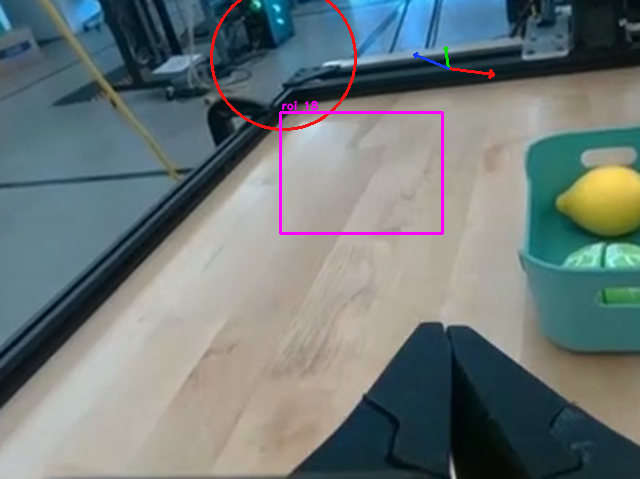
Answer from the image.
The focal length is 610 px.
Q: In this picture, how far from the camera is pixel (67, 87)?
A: 5043 millimeters
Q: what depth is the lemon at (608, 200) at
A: 343 millimeters
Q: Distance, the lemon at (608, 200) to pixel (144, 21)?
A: 4079 millimeters
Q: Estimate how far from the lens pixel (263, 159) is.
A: 630 millimeters
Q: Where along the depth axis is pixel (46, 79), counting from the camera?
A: 5428 millimeters
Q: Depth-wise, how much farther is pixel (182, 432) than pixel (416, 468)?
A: 264 millimeters
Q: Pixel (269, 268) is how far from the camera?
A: 444 millimeters
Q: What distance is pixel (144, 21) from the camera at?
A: 3989 millimeters
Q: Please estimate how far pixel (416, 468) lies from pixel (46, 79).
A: 5983 millimeters
